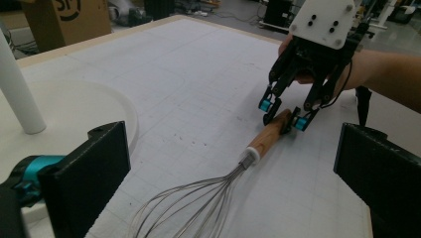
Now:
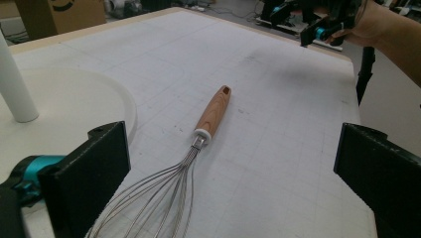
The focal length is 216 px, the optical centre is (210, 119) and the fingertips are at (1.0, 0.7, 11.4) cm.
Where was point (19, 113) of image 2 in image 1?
[27, 124]
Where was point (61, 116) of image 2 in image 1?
[66, 127]
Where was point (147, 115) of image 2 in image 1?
[148, 124]
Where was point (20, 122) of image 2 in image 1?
[28, 134]
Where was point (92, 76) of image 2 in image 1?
[96, 87]
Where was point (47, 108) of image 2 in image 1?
[53, 120]
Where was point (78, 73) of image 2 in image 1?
[83, 85]
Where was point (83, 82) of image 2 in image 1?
[88, 94]
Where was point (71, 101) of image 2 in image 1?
[76, 112]
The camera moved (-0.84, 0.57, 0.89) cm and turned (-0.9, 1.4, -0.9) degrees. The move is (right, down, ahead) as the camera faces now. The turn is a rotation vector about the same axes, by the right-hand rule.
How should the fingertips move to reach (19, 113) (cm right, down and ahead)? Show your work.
Match in image 1: (27, 124)
Lens distortion: small
Corrected for the turn = (27, 124) rotated by (0.9, -1.4, 0.9) degrees = (18, 118)
Parallax in y = 118 − 113 = 5 px, too small to triangulate
Depth by eye ≈ 20.4 cm
Right of the camera ≈ -18.3 cm
Down from the camera ≈ -0.5 cm
From the fingertips = (right, down, depth) − fingertips = (-18.3, -0.5, 20.4) − (1.0, 0.7, 11.4) = (-19.3, -1.2, 9.0) cm
Would closing now pinch that exact spot? no
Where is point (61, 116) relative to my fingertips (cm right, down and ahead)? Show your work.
Match in image 1: (66, 127)
Lens distortion: small
Corrected for the turn = (66, 127) rotated by (0.9, -1.4, 0.9) degrees = (58, 121)
Parallax in y = 121 − 116 = 5 px, too small to triangulate
Depth by eye ≈ 22.4 cm
Right of the camera ≈ -15.7 cm
Down from the camera ≈ -0.3 cm
From the fingertips = (right, down, depth) − fingertips = (-15.7, -0.3, 22.4) − (1.0, 0.7, 11.4) = (-16.7, -1.0, 11.0) cm
Would closing now pinch that exact spot? no
